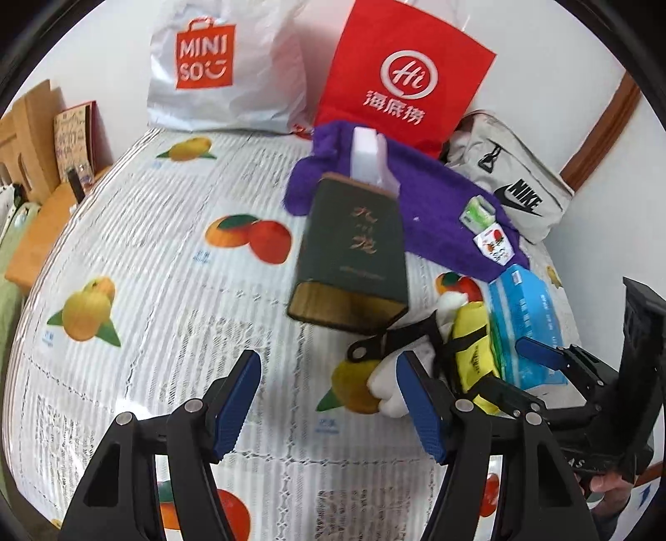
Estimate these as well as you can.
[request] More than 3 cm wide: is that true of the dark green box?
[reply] Yes.
